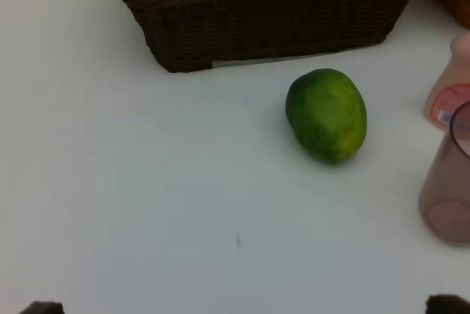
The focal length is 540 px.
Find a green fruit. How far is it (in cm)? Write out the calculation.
Location: (327, 114)
Edge pixels: (309, 73), (347, 160)
Size in pixels = √((347 − 309)² + (160 − 73)²) = 95 px
Actual size ≈ 8.0 cm
Distance = focal length × actual size / size in pixels = 540 × 8.0 / 95 = 45.5 cm
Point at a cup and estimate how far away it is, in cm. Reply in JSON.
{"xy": [467, 175], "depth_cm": 36.4}
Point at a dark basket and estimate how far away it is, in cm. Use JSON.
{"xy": [269, 9], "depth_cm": 48.1}
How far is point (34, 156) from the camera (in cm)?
46.6
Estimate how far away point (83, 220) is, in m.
0.429
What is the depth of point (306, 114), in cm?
44.7
